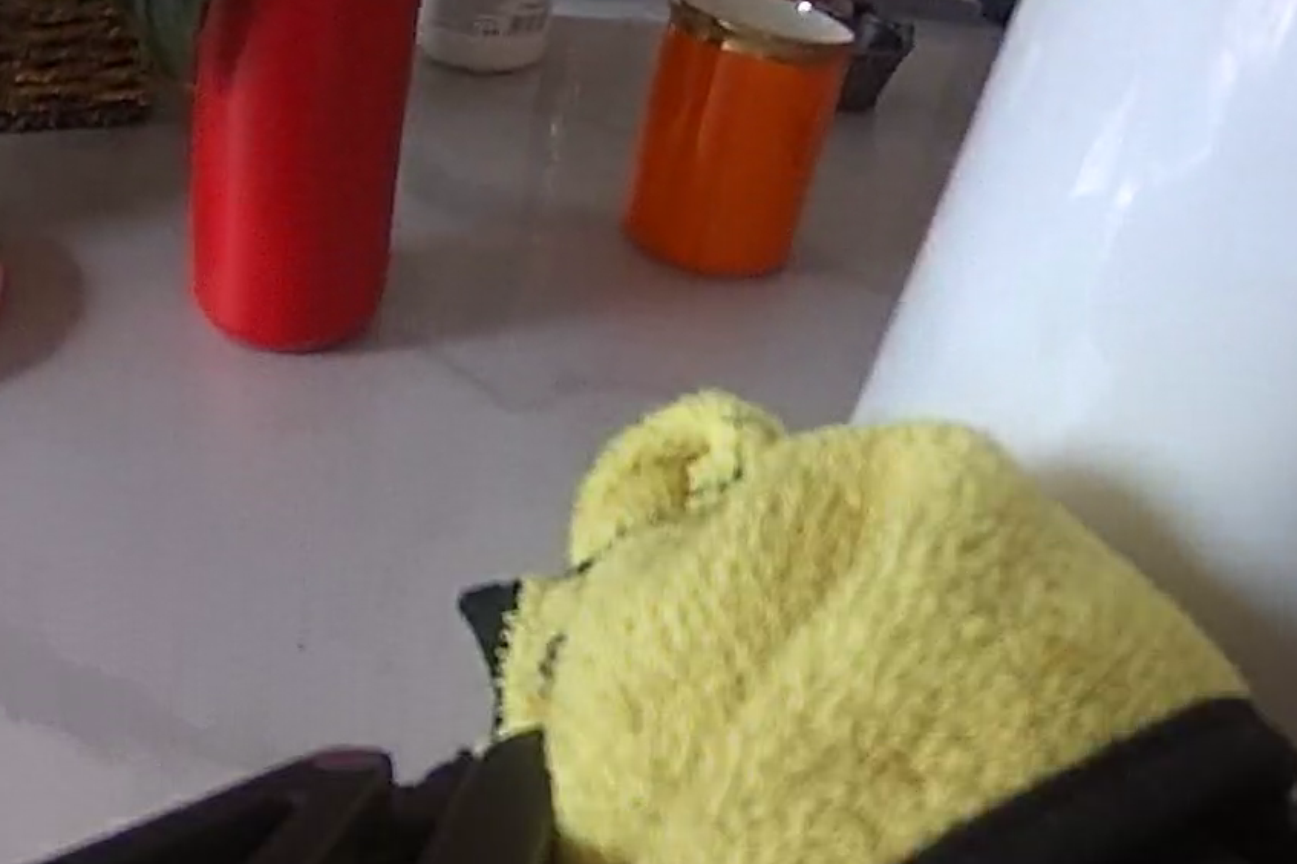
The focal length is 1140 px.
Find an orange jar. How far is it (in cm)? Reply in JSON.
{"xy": [748, 83], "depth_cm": 40.7}
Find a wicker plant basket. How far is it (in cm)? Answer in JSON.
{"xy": [23, 48], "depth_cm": 38.6}
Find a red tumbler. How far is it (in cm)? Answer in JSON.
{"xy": [313, 13], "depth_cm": 27.5}
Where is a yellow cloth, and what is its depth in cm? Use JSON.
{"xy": [798, 656], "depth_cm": 8.6}
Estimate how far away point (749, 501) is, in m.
0.09
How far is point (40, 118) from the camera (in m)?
0.41
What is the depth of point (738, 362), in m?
0.40
